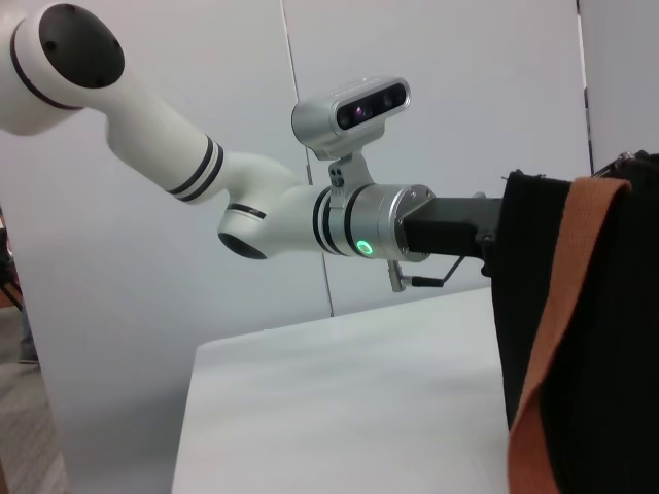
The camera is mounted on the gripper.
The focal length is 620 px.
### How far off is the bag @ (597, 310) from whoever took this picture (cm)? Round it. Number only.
28

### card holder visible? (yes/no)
no

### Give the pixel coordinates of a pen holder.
no pen holder visible

